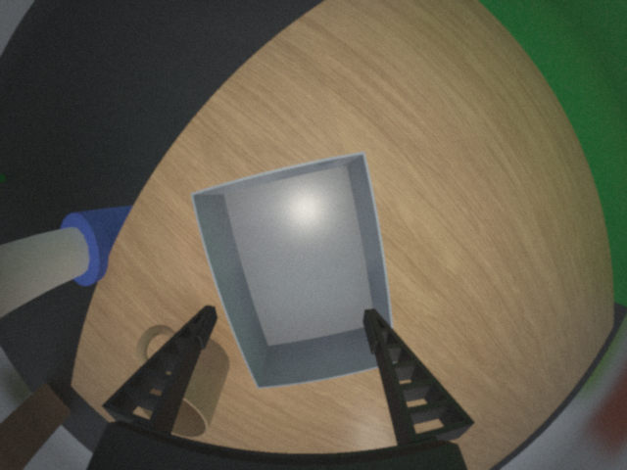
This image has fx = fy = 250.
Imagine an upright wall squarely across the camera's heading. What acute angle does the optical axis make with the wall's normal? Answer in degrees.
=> 81
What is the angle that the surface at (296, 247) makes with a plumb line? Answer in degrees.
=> 90
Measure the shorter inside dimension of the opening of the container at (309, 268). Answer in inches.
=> 4
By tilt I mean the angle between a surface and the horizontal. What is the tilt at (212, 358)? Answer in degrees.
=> 88
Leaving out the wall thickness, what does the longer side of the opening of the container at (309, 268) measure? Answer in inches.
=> 6
